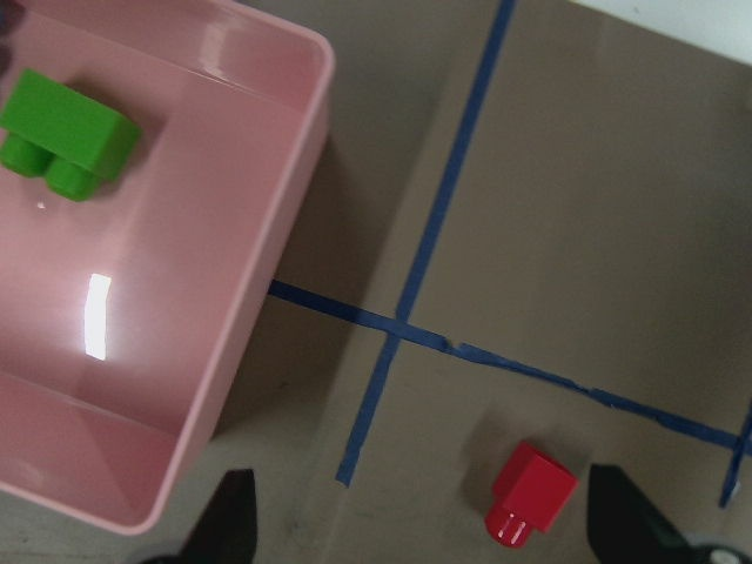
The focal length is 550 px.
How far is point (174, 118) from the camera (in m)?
0.34
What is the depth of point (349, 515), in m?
0.35
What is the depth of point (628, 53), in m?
0.35
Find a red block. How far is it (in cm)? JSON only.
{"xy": [531, 494], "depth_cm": 31.8}
